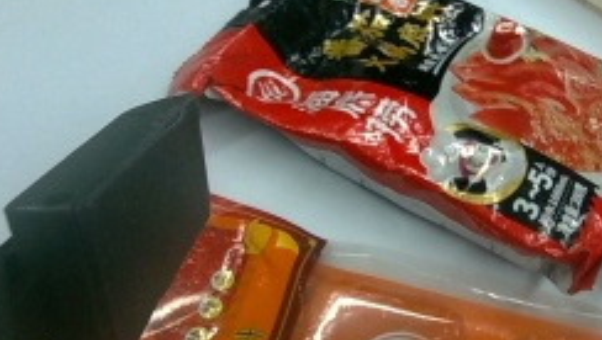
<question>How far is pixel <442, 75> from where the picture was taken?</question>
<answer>255 mm</answer>
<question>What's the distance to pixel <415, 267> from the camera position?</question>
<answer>221 mm</answer>
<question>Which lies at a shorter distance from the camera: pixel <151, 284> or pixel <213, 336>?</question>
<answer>pixel <151, 284></answer>
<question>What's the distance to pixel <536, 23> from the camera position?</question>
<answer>327 mm</answer>
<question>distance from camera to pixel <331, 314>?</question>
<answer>191 mm</answer>
